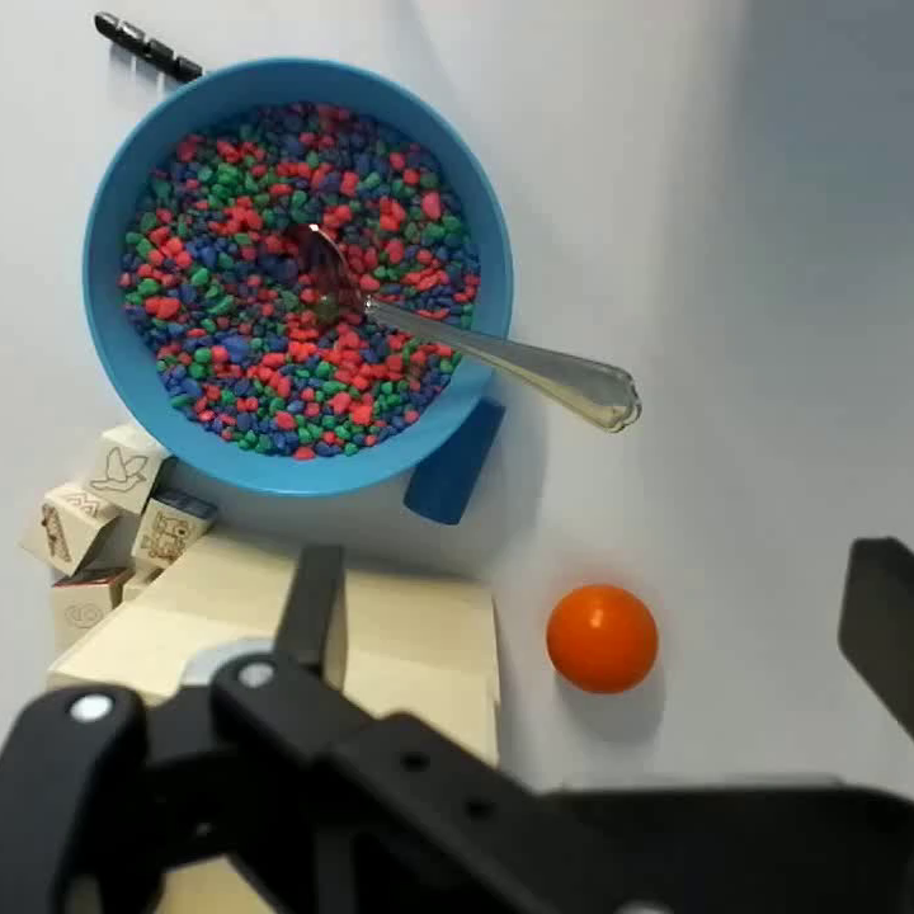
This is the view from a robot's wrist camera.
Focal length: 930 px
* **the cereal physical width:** 14.8 cm
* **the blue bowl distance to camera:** 39.9 cm
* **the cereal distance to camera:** 41.4 cm
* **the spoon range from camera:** 35.4 cm
